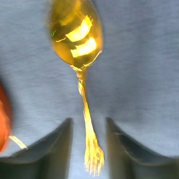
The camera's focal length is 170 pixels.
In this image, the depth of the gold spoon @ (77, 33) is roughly 11.1 centimeters.
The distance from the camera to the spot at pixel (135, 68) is 12.0 centimeters.
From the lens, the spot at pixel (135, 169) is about 6.1 centimeters away.
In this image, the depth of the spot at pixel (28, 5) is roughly 12.2 centimeters.
